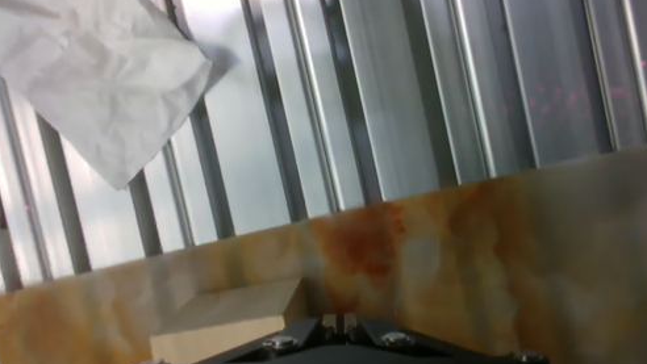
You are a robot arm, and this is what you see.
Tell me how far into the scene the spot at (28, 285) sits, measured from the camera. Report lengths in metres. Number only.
0.33
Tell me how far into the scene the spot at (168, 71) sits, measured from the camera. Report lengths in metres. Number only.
0.30
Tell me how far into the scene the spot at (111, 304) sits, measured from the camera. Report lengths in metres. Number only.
0.33
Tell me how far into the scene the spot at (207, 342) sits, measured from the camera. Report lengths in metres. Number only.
0.26
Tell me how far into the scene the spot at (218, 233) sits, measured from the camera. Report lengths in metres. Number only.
0.32
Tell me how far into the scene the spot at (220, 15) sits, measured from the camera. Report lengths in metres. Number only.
0.31
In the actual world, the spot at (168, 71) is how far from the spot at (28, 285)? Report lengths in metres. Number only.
0.14
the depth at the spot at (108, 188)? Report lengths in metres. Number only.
0.32
